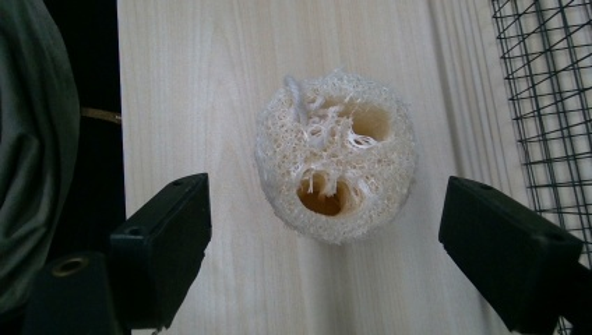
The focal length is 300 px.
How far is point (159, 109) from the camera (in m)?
0.198
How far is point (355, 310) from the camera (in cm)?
17.4
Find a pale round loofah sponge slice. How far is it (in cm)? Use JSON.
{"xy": [335, 144], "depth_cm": 10.6}
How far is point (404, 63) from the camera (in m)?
0.189
